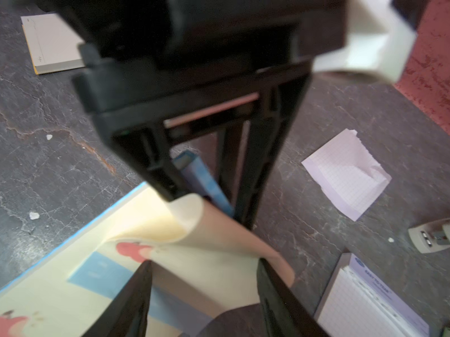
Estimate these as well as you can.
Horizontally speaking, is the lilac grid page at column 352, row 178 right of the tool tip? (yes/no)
Yes
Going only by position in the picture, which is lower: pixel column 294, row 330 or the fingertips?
Pixel column 294, row 330
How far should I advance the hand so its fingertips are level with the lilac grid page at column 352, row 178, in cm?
16.2
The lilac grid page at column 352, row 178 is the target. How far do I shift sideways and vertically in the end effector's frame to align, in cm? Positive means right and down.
(20.4, 4.3)
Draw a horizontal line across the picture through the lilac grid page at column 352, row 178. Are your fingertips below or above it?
Below
